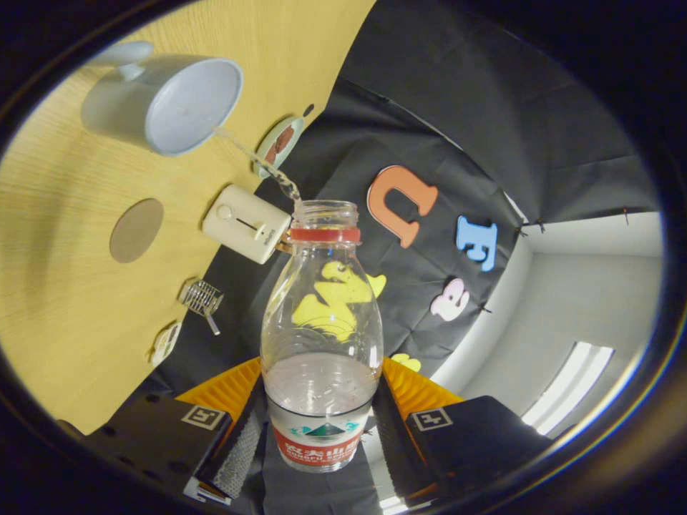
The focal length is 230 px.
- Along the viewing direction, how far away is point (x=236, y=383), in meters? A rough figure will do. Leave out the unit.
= 0.09
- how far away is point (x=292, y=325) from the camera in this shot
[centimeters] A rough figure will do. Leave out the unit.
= 9
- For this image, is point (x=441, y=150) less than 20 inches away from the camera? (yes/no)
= No
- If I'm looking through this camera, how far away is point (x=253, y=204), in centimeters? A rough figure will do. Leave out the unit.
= 42
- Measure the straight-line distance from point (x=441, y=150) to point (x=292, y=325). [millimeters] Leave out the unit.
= 1137
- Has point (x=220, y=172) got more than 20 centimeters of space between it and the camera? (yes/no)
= Yes
